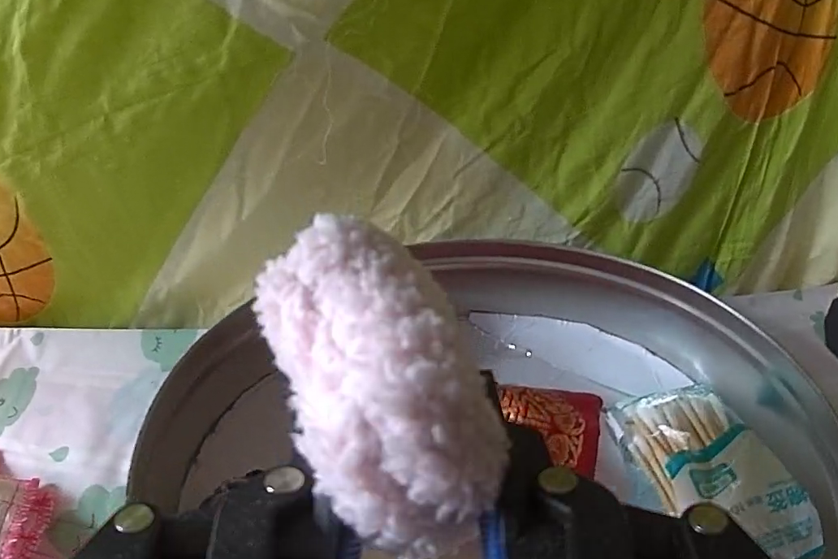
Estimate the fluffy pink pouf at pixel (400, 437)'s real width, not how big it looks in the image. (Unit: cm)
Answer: It measures about 3.0 cm.
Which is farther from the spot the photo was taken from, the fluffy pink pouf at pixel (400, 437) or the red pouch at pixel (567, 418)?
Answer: The red pouch is the farther one.
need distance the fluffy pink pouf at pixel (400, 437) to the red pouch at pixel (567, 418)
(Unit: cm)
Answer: Estimated: 14.7 cm.
